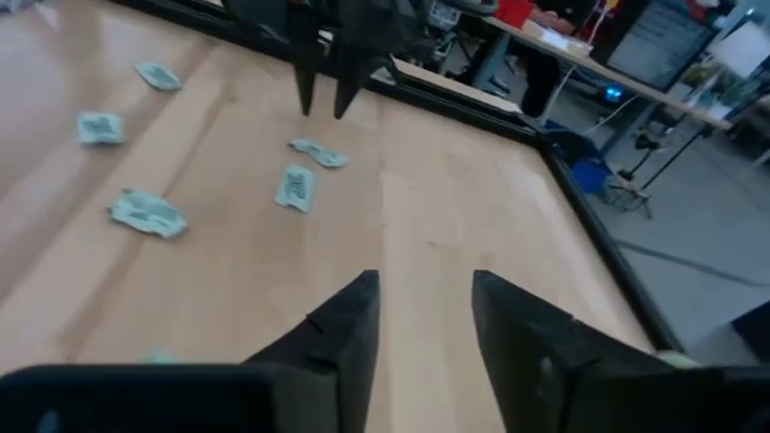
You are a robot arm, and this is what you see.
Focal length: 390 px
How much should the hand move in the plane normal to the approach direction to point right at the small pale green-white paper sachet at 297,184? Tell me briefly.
It's 0.098 m to the left and 0.046 m down.
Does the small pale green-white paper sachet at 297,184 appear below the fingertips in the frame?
Nope.
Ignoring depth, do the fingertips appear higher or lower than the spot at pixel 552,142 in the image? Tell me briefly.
In the image, the fingertips appear lower than the spot at pixel 552,142.
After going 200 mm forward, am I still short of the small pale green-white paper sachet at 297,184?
yep
